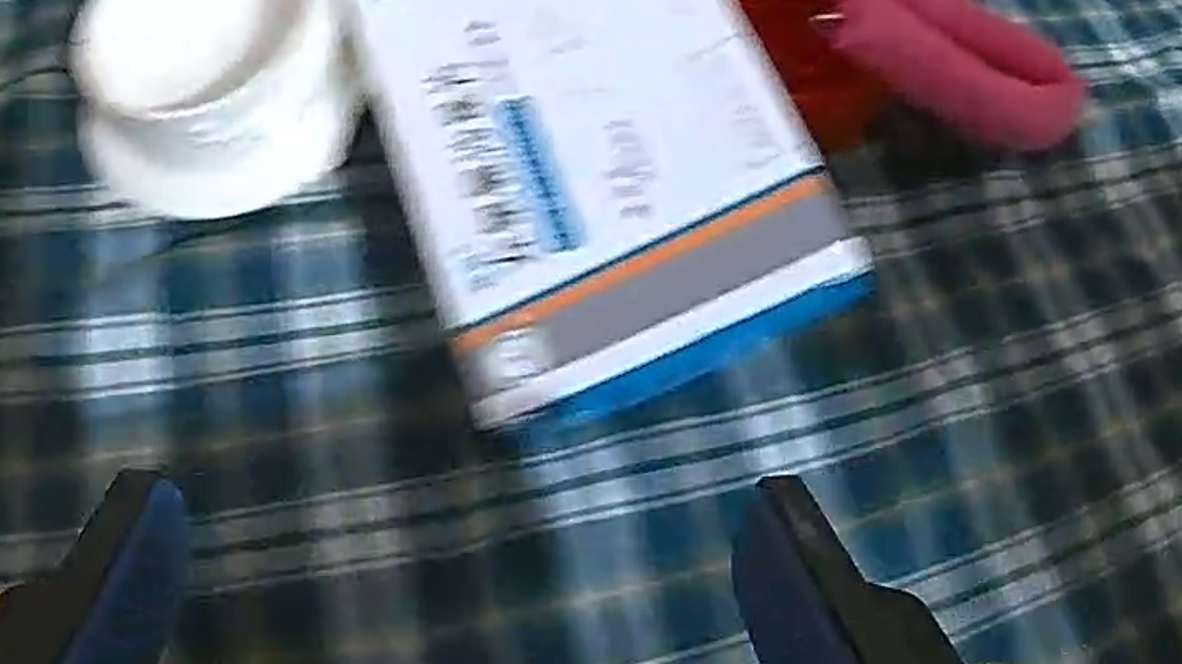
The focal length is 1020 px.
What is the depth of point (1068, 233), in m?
0.204
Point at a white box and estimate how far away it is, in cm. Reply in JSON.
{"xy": [620, 206], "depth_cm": 15.9}
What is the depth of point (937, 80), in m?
0.187
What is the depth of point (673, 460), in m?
0.169
